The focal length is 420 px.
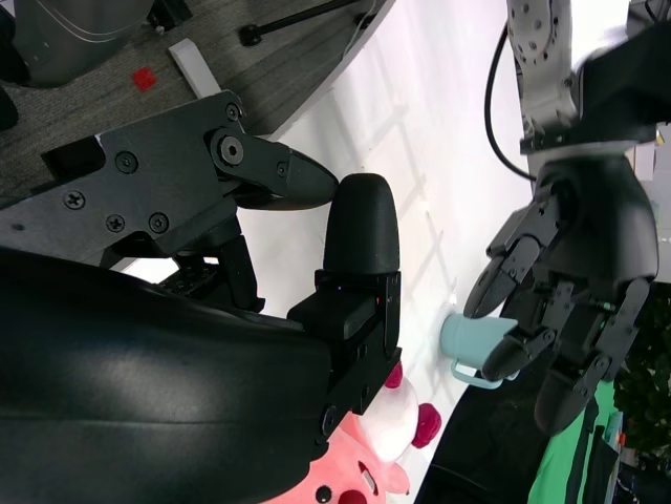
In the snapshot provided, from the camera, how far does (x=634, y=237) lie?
0.788ft

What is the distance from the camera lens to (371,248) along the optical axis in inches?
5.08
